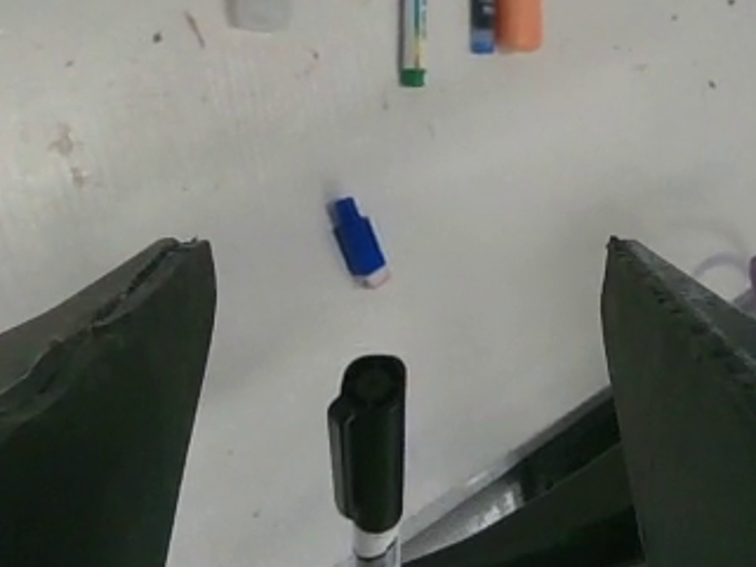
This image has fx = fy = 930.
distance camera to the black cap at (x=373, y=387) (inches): 6.3
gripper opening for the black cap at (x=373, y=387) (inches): 0.5
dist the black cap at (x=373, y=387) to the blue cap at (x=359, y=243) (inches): 9.1
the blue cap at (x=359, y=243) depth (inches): 15.4
